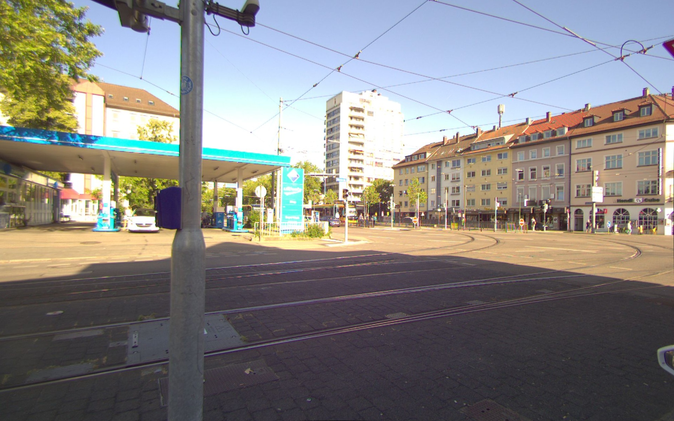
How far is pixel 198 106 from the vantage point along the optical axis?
168 centimetres

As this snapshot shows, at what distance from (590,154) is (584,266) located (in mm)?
53744

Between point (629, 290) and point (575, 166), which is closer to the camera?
point (629, 290)

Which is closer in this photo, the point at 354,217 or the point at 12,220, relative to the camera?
the point at 12,220

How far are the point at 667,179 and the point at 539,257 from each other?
49.1m

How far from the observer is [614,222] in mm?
49616

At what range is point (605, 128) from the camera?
50354 mm

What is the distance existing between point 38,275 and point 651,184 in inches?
2434

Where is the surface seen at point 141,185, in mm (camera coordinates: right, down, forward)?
(-24176, -3253, 42207)

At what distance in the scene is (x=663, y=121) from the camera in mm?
44874

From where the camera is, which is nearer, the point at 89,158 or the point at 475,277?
the point at 475,277

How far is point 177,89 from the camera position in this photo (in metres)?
1.55

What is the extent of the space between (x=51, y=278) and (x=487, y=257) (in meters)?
11.4

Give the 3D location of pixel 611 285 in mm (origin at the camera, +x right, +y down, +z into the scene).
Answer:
(5554, 1412, 7056)

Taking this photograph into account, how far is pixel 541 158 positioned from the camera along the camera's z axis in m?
58.6

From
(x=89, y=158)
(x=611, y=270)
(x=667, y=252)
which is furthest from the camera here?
(x=89, y=158)

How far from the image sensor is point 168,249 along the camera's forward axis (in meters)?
13.5

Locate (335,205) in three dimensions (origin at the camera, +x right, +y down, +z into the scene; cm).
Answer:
(-56, -115, 5093)

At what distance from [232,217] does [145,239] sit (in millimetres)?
8972

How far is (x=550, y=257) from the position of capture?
11589 mm

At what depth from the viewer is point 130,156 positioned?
74.6ft

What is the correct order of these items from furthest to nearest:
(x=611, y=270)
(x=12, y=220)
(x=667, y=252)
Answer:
1. (x=12, y=220)
2. (x=667, y=252)
3. (x=611, y=270)

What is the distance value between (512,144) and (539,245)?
53080 millimetres
